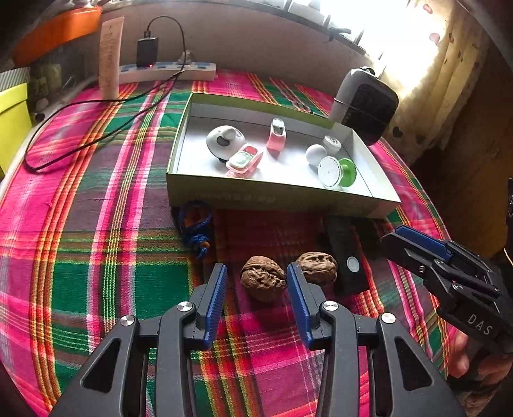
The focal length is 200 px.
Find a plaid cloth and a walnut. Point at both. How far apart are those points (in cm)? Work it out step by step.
Plaid cloth: at (91, 249), depth ≈ 10.4 cm
Walnut: at (262, 277), depth ≈ 11.3 cm
Difference in the image plane ≈ 12.3 cm
Depth difference = 11.3 − 10.4 = 0.9 cm
Distance = √(difference in the image plane² + depth difference²) = √(12.3² + 0.9²) = 12.3 cm
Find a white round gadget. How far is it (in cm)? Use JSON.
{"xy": [328, 170], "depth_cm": 19.4}
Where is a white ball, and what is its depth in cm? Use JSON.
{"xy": [316, 152], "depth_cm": 20.7}
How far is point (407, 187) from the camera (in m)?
0.301
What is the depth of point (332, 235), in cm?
14.4
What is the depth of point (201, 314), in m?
0.073
